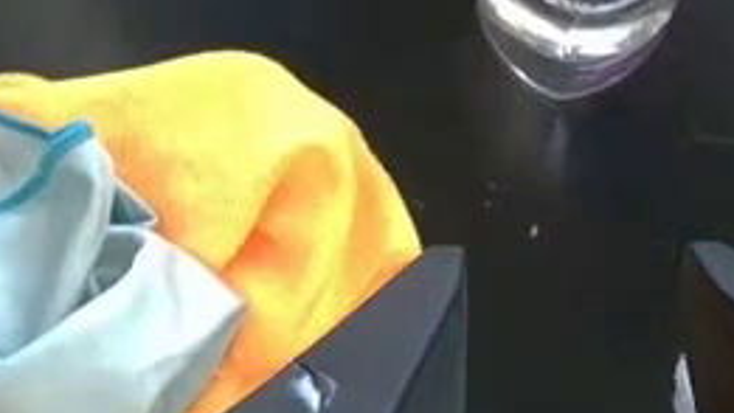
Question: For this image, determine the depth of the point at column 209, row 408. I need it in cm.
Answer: I'd estimate 37.2 centimetres.

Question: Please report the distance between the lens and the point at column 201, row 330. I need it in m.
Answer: Somewhere near 0.341 metres.

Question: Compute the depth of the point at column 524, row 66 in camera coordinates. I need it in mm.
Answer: Close to 389 millimetres.

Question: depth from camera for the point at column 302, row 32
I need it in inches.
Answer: Estimated at 16.7 inches.

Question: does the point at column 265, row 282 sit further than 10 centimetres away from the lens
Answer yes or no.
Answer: yes

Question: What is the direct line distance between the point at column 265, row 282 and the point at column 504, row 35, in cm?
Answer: It's about 14.1 centimetres.

